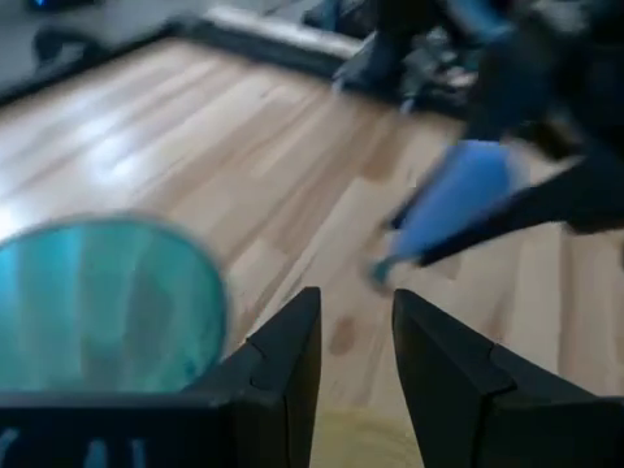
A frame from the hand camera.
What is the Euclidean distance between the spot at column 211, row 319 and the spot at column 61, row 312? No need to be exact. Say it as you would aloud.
sixty-eight millimetres
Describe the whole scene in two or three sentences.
The view looks past two black gripper fingers onto a light wooden surface made of joined strips. A round teal item is at the left, and something pale yellow is partly visible at the bottom. At the upper right, a blurry dark mechanical arm appears with a blue object.
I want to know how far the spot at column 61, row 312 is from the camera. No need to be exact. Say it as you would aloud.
one hundred sixty-four millimetres
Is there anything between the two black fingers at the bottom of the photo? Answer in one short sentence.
No, the fingers are open with nothing held between them.
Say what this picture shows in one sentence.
A black gripper is open above a wooden tabletop, with a round teal item on the left and a blurry blue object by a dark robotic arm on the right.
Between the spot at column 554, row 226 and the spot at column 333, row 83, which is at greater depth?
the spot at column 333, row 83
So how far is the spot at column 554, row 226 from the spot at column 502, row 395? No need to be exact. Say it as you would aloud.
four hundred fifty-eight millimetres
